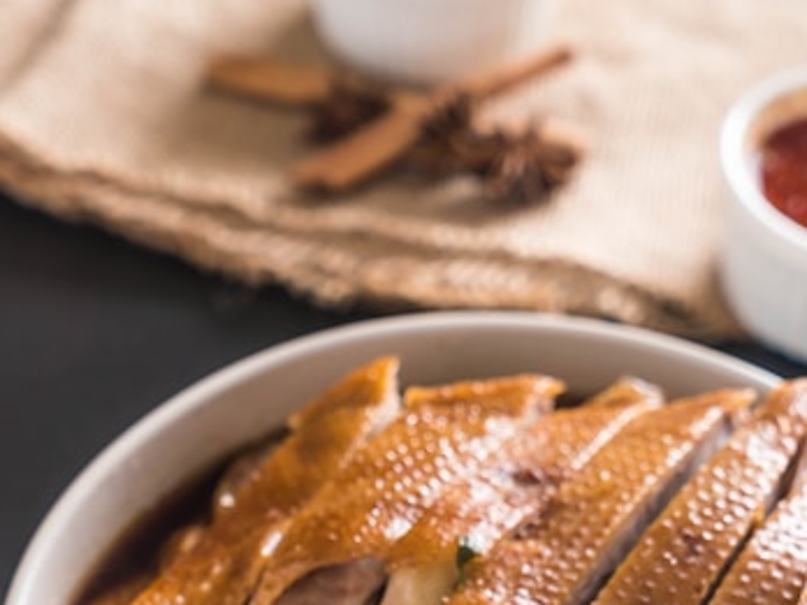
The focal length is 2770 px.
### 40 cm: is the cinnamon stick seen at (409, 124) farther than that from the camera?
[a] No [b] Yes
b

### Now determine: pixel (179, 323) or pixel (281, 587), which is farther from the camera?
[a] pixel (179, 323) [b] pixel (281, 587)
a

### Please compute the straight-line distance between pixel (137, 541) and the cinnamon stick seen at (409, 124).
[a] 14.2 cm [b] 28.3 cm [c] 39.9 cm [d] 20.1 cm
d

